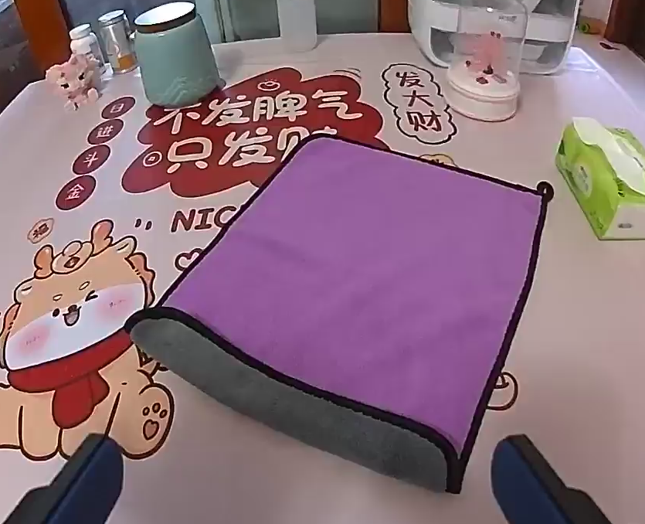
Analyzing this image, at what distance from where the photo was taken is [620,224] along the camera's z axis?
0.42 metres

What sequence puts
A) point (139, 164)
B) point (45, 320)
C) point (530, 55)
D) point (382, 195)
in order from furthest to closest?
point (530, 55), point (139, 164), point (382, 195), point (45, 320)

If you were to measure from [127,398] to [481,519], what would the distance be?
0.29 m

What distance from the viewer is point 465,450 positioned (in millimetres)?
312

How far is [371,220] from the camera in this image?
464 millimetres

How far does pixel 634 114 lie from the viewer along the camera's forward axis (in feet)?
2.03

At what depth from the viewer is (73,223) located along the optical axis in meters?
0.49

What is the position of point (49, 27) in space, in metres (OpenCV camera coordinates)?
(-0.523, -0.473, 0.728)

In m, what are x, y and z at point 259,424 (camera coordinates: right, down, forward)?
(-0.047, 0.122, 0.337)

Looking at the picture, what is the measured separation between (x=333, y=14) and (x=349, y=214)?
0.54m

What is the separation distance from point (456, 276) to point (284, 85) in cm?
40.9

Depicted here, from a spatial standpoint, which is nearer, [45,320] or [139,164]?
[45,320]

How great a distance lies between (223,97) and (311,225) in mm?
307

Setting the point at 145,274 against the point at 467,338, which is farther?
the point at 145,274

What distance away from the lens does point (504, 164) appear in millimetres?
527

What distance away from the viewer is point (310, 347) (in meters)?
0.38

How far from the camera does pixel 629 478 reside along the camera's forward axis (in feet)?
0.94

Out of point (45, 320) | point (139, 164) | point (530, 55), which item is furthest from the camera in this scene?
point (530, 55)

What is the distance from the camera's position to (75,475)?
0.275 ft

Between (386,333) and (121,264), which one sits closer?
(386,333)

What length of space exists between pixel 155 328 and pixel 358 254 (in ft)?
0.63

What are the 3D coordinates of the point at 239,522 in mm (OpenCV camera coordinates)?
(-57, 180, 289)

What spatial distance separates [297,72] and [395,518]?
2.049 feet
